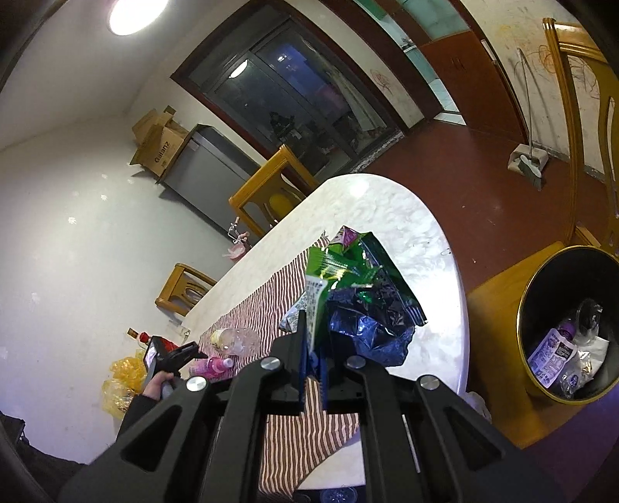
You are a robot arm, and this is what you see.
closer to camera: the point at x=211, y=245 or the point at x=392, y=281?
point at x=392, y=281
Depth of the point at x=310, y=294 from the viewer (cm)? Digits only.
11.0
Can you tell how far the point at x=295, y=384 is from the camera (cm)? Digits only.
7.5
